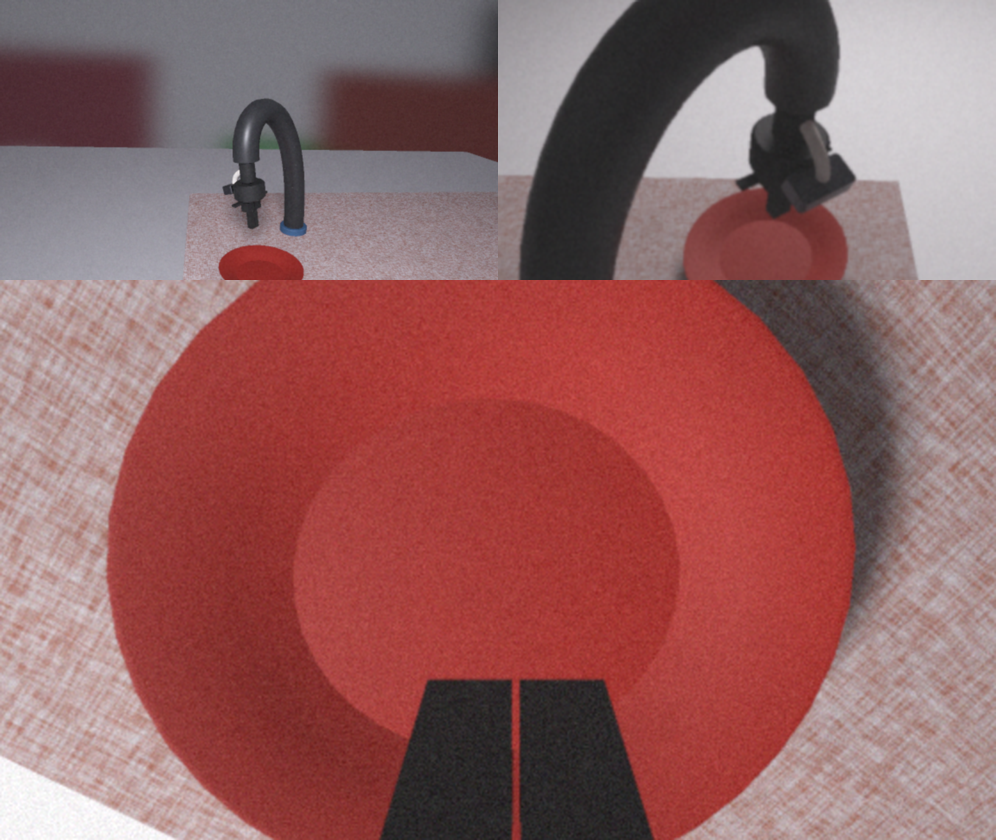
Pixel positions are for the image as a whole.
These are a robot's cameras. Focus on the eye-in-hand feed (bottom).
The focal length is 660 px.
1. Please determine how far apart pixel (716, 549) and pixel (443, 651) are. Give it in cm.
9.6 centimetres
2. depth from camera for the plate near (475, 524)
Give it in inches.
8.2 inches
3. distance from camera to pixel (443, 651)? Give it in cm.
22.5 centimetres
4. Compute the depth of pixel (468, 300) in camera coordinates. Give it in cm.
17.4 centimetres
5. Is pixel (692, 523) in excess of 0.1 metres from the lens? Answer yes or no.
Yes
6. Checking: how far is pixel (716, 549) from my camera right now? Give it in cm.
21.2 centimetres
